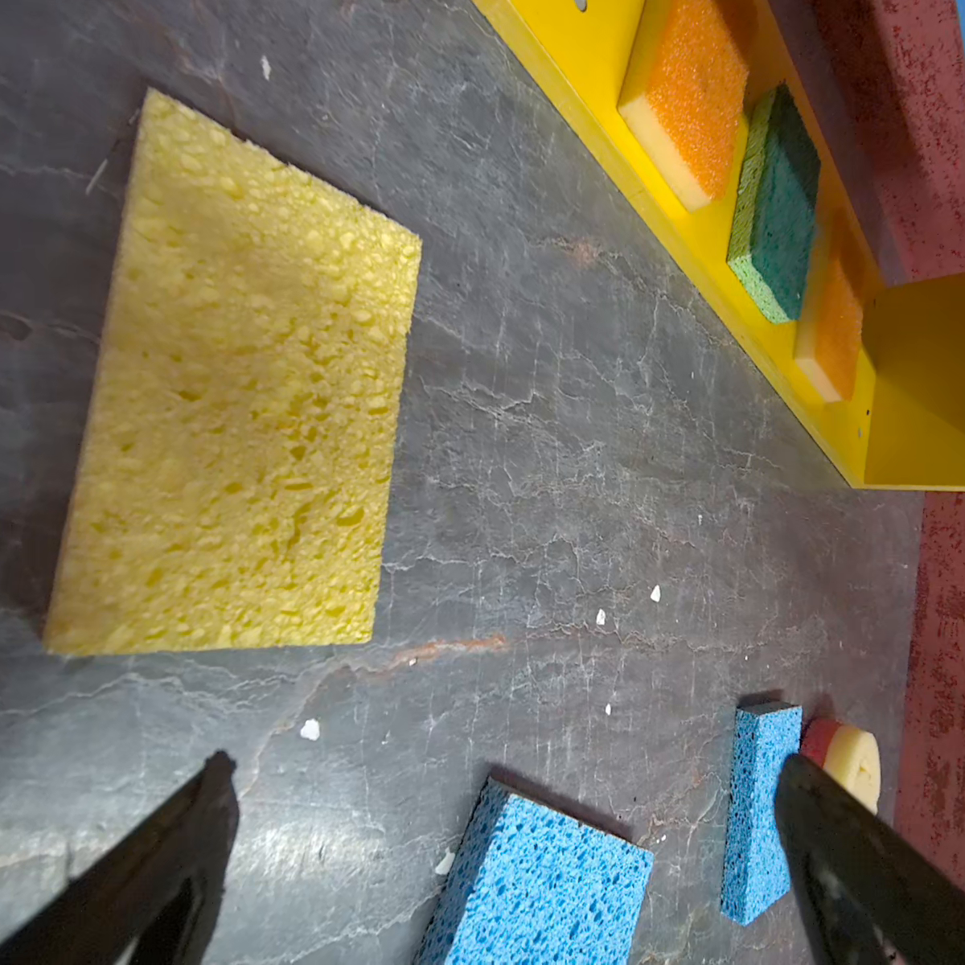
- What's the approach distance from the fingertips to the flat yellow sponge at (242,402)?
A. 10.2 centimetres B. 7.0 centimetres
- B
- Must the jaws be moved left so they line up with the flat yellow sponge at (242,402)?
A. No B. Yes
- B
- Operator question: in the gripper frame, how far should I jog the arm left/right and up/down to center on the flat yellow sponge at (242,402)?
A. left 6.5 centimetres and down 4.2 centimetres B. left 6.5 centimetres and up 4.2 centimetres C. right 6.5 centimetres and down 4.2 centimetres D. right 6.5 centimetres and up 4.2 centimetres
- B
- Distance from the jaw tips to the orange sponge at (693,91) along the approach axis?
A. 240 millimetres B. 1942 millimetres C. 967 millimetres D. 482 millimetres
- A
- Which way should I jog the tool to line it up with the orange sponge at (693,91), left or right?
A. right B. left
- A
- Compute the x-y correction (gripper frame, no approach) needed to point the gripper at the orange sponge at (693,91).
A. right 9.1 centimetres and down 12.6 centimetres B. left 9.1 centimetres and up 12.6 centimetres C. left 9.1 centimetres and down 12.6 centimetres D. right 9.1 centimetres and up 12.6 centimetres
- D
